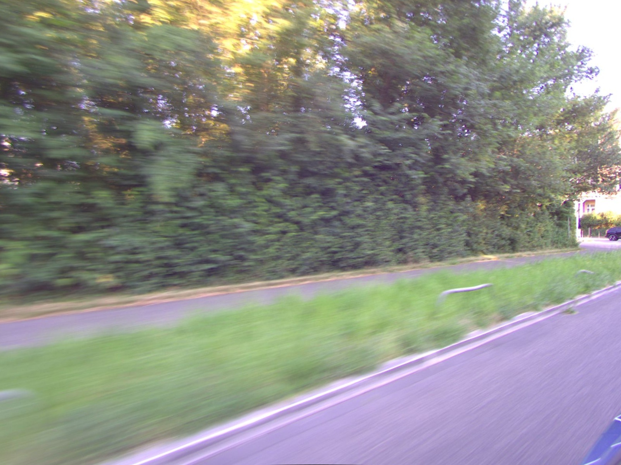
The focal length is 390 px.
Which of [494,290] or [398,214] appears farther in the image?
[398,214]

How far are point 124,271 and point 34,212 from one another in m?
1.75

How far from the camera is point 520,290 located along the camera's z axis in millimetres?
6905

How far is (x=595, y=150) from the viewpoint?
22807 millimetres

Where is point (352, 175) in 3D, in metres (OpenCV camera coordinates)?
(1.20, -1.55, 10.80)

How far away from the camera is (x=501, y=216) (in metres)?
20.7

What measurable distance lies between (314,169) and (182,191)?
437 cm

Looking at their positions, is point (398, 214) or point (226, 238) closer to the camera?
point (226, 238)

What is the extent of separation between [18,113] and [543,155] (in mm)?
18456

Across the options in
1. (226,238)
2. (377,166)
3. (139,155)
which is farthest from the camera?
(377,166)

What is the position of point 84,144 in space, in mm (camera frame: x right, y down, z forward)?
(-4232, -1583, 7279)

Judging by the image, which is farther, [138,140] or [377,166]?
[377,166]

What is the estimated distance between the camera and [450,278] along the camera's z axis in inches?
310

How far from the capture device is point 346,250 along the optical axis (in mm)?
10677

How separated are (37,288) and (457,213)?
41.1 ft

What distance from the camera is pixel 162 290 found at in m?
7.86

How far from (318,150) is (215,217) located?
2958 mm

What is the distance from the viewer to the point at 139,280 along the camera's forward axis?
774cm

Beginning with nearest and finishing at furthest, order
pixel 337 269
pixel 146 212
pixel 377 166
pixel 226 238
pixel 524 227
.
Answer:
1. pixel 146 212
2. pixel 226 238
3. pixel 337 269
4. pixel 377 166
5. pixel 524 227

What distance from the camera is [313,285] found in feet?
29.0

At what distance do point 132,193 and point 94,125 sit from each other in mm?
1348

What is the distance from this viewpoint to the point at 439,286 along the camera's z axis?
7266 millimetres

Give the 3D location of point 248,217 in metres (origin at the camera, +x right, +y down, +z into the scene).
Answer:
(-1.37, -0.32, 8.65)
